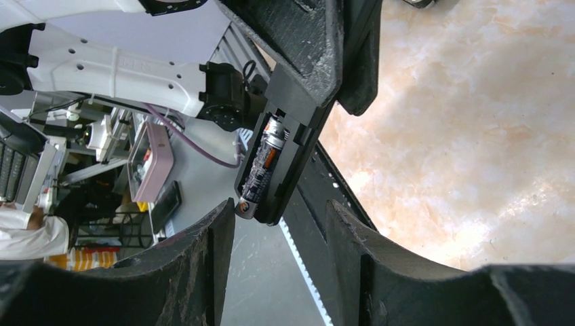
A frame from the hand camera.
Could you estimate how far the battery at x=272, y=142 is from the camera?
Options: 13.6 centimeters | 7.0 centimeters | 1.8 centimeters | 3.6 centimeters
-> 13.6 centimeters
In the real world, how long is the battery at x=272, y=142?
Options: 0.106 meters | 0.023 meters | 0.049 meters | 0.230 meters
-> 0.049 meters
